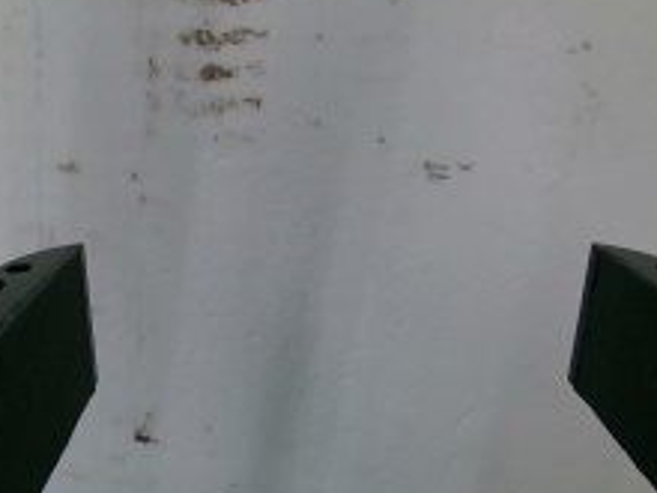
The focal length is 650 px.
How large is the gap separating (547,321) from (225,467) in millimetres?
130

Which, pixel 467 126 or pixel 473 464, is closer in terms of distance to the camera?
pixel 467 126

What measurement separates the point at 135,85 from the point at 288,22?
0.180 ft

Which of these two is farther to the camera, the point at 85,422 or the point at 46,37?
the point at 85,422

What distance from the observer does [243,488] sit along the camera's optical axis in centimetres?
24.3

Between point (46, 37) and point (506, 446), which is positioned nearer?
point (46, 37)

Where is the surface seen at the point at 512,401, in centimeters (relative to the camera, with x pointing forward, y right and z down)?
(23.8, 6.6, 5.6)

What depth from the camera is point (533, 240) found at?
0.228 meters

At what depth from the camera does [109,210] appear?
22.3 cm

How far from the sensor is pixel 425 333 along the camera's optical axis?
233 millimetres

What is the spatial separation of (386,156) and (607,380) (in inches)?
5.21

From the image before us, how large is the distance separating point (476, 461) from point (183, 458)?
0.110 meters

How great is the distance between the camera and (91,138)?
218mm

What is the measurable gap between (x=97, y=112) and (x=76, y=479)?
14.0 cm

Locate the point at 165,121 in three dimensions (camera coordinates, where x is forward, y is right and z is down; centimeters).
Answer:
(21.8, -5.5, -4.2)

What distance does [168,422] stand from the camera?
238 mm

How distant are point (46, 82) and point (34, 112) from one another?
0.011 meters

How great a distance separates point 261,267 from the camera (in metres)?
0.228

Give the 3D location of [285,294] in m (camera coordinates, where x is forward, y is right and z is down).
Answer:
(0.229, -0.016, 0.017)

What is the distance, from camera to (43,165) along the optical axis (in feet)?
0.720

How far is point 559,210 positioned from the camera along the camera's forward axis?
226mm
